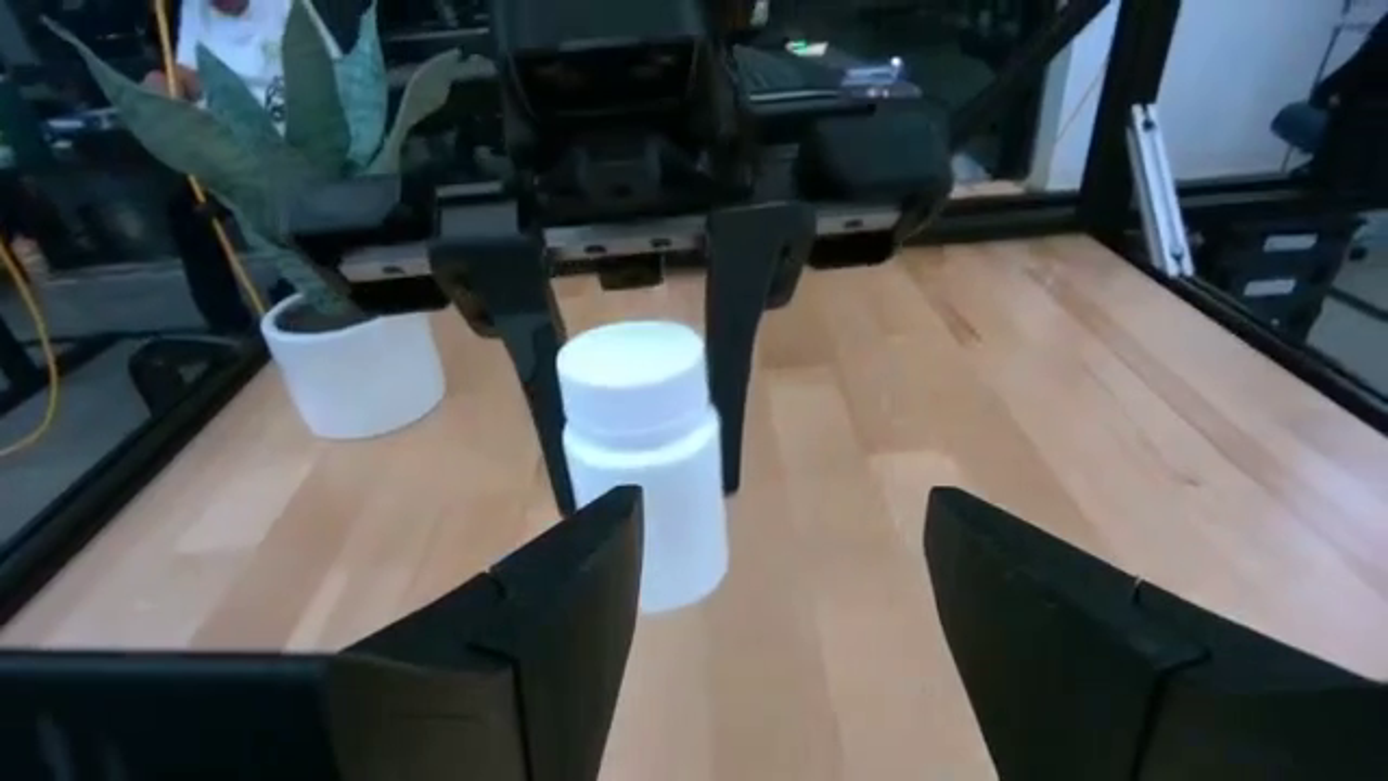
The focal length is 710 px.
(1) What's the depth of the white cap in this frame? Use a full sentence.
Solution: The camera depth at the white cap is 0.159 m.
(2) open gripper how much for the white cap? Use a full sentence.
Solution: The span of the white cap from edge to edge is 0.035 m.
